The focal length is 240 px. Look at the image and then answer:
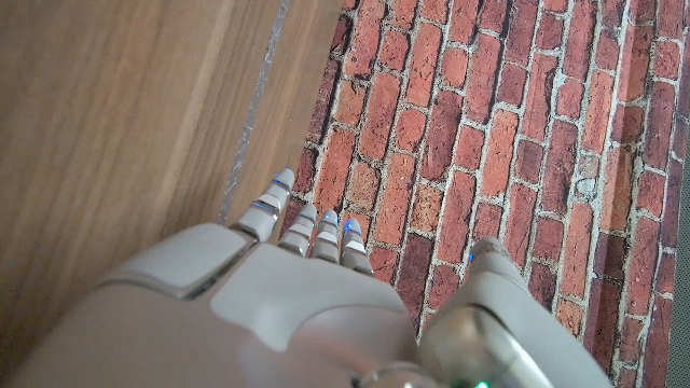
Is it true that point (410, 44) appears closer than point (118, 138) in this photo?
No

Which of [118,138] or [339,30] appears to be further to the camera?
[339,30]

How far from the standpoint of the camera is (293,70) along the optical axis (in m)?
0.322

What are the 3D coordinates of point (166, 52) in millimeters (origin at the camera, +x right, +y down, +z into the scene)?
(-95, -72, 125)

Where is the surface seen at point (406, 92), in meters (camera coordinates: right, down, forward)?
(0.125, -0.221, 0.519)

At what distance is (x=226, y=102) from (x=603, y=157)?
0.748m

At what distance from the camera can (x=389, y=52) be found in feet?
1.731

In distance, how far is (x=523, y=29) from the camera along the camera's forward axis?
21.41 inches

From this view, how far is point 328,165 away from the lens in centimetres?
49.9

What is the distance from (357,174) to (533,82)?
440 mm

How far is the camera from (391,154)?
0.506m

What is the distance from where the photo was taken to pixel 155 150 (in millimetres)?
134

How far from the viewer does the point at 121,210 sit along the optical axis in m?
0.122

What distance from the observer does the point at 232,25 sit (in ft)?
0.565

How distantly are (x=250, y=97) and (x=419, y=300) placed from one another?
0.446 m

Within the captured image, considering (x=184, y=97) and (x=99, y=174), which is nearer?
(x=99, y=174)

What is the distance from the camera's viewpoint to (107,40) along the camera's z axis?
9.7 cm

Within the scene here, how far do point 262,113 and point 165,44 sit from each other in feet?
0.443

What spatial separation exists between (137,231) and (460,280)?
0.516 m

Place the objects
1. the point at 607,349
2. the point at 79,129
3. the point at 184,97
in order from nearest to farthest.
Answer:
the point at 79,129 → the point at 184,97 → the point at 607,349

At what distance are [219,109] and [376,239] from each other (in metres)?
0.372

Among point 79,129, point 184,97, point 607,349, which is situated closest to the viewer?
point 79,129

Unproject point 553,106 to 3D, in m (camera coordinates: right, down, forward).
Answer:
(0.455, -0.198, 0.535)
